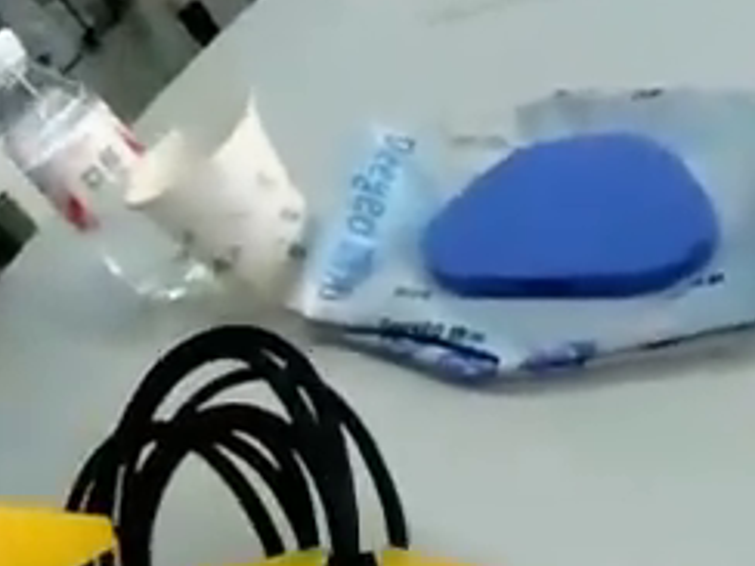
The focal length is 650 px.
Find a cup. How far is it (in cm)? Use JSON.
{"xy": [230, 205], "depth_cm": 26.5}
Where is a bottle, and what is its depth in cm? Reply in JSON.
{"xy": [72, 146], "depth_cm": 30.6}
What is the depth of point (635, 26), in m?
0.31
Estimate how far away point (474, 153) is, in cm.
27.6
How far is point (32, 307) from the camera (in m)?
0.51
